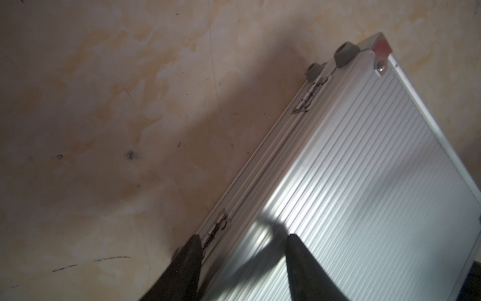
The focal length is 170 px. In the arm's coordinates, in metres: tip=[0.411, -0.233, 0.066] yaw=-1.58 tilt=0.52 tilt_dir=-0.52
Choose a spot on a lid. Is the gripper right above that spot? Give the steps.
Lid: pixel (364, 182)
Spot straight below the gripper: (240, 244)
Offset right in the picture ≈ 0.076 m
Offset up in the picture ≈ 0.031 m
Picture right, in the arm's axes = (cos(yaw), sin(yaw)) = (cos(-1.58), sin(-1.58)) = (-0.009, -1.000)
Picture up, in the arm's axes = (-sin(yaw), cos(yaw)) = (1.000, -0.009)
Move = offset right * picture right + offset up * picture up = 0.076 * (-0.009, -1.000) + 0.031 * (1.000, -0.009) = (0.030, -0.076) m
Target = tip + move = (0.411, -0.233) + (0.030, -0.076) = (0.441, -0.309) m
Length of the move = sqrt(0.030^2 + (-0.076)^2) = 0.082 m
Lined up (within 0.02 m)? 0.082 >= 0.02, so no
